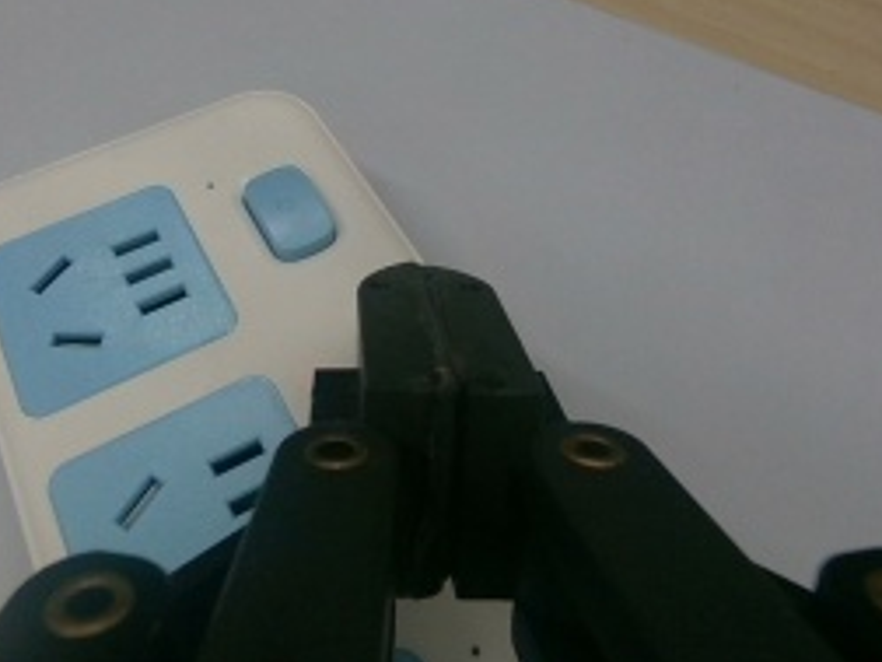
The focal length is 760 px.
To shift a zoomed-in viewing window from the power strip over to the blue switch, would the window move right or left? right
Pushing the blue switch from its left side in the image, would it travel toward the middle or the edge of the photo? the middle
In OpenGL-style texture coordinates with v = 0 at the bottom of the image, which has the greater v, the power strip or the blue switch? the blue switch
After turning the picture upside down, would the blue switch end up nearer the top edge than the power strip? no
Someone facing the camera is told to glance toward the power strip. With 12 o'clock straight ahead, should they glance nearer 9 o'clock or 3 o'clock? 3 o'clock
